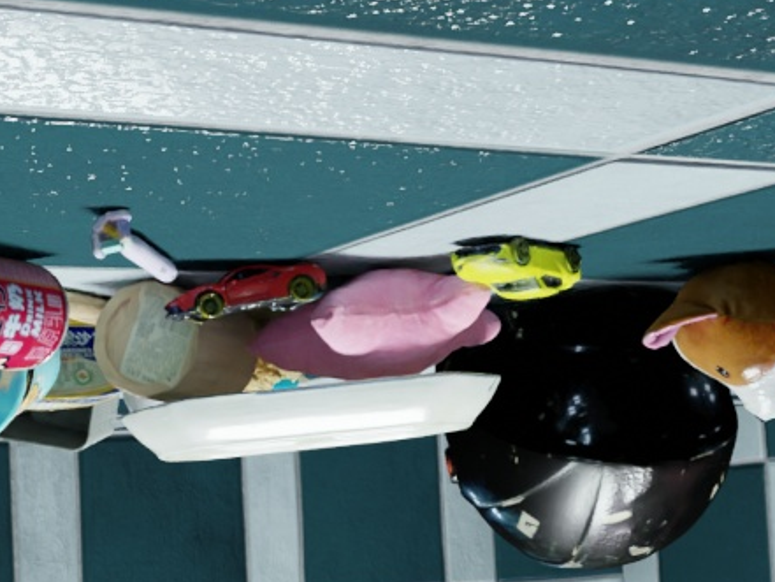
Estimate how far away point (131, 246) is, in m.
0.90
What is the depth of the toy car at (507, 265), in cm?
101.6
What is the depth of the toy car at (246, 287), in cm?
103.6
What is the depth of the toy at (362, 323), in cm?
109.9
